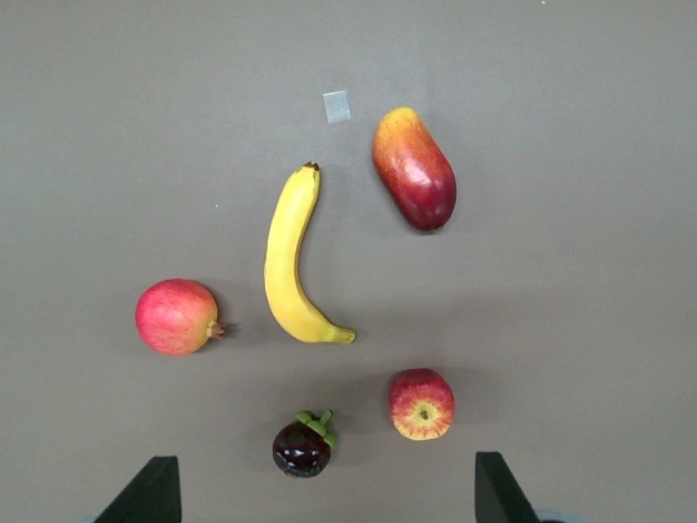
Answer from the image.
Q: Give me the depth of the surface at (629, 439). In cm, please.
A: 54.3 centimetres
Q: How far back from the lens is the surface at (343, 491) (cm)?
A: 56.4 centimetres
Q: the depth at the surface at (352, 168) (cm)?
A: 52.0 centimetres
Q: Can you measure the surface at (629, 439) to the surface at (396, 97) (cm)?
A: 45.2 centimetres
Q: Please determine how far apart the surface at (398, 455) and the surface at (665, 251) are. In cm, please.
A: 36.1 centimetres
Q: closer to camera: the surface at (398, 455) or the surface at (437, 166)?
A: the surface at (437, 166)
